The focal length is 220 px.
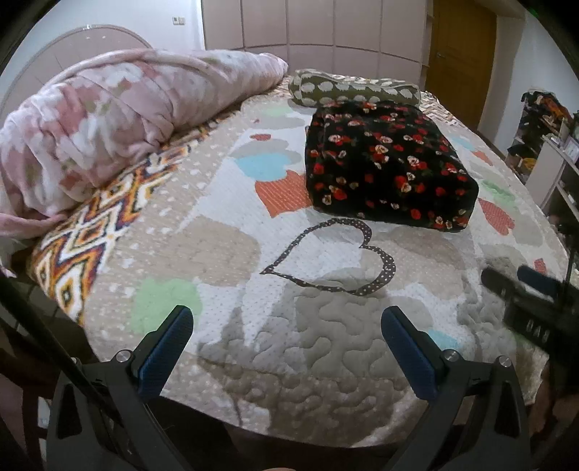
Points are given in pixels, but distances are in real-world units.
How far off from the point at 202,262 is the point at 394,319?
0.185m

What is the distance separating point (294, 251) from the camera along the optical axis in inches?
8.93

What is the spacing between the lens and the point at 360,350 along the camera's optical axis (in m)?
0.153

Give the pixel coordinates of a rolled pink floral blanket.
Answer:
[108,120]

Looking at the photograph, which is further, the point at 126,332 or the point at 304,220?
the point at 304,220

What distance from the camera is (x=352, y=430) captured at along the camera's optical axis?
0.409 ft

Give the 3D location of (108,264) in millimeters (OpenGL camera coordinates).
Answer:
(-225, -27, -212)

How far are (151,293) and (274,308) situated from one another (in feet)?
0.401

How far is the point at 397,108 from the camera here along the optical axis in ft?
0.972

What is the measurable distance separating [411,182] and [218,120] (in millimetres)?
552

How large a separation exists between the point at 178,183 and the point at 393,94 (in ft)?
2.101

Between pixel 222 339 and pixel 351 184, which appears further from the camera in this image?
pixel 351 184

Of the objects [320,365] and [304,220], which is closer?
[320,365]

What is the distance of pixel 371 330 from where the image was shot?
164mm

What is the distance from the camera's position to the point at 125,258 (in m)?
0.218

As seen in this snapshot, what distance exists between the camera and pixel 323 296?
0.623 ft

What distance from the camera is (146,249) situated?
0.748 ft

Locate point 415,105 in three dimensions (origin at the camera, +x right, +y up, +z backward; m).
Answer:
(0.412, 0.442, -0.528)
